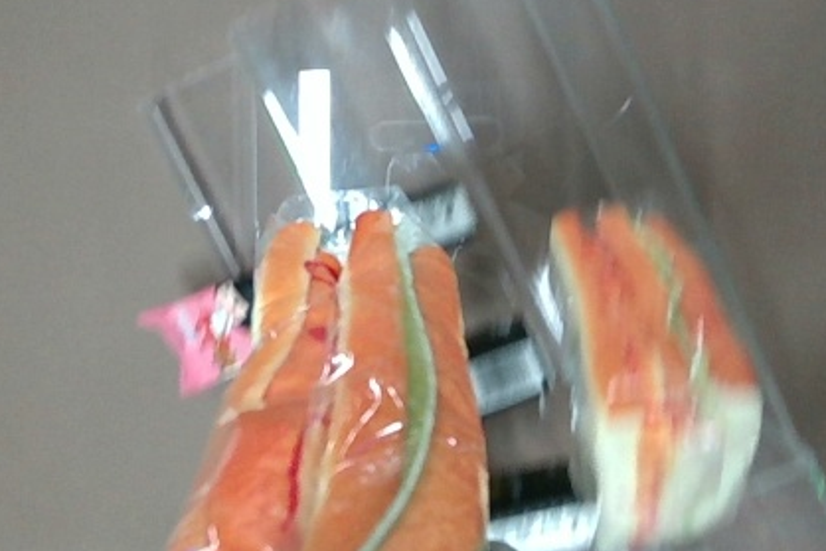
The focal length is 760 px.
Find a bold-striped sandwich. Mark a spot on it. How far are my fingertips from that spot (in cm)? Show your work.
Where the fingertips would meet: pixel (360, 501), depth ≈ 15.5 cm
Bold-striped sandwich: pixel (668, 405), depth ≈ 22.8 cm
Ahead = object depth - fingertip depth = 22.8 - 15.5 = 7.3 cm
Right of the fingertips ≈ 8.8 cm
Down from the fingertips ≈ -0.4 cm
Distance = √(ahead² + right² + down²) = √(7.3² + 8.8² + (-0.4)²) = 11.4 cm
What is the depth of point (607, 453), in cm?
23.8
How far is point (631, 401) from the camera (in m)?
0.231
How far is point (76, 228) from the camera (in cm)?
49.6
